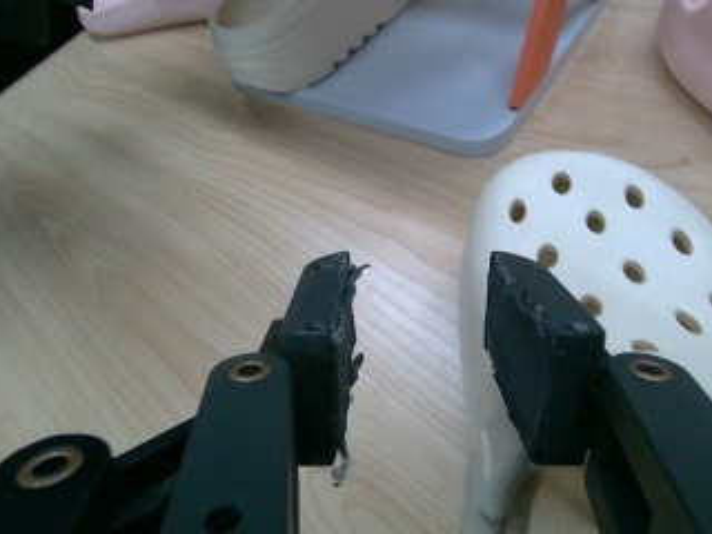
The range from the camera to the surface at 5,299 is 33.3 cm.
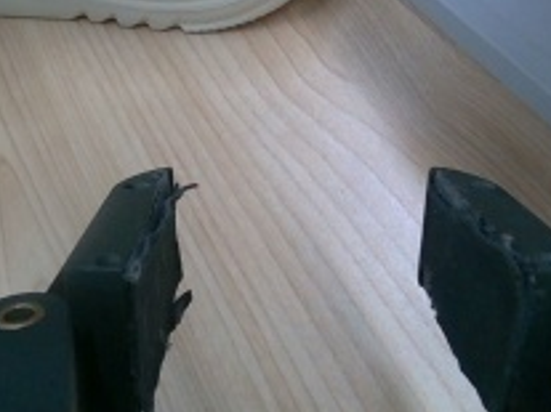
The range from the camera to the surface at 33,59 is 24.6 cm.
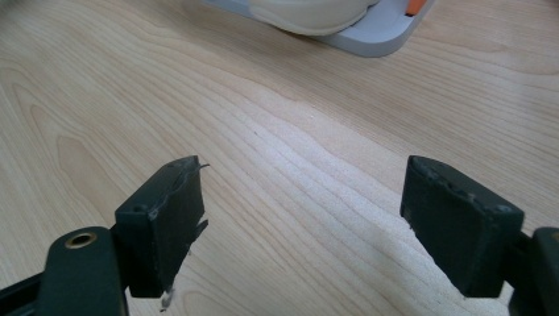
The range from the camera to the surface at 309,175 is 16.4 cm.
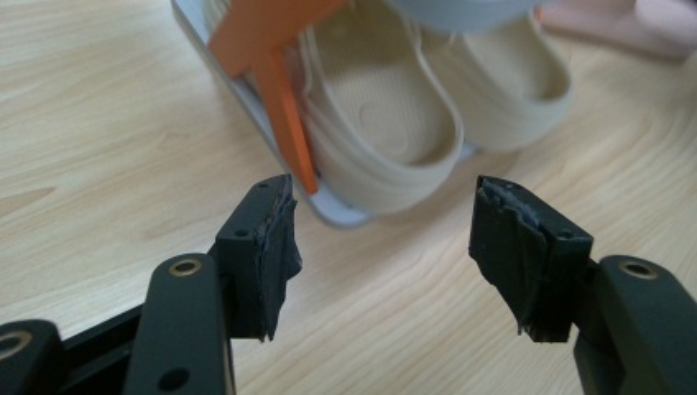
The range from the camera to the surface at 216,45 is 24.5 cm.
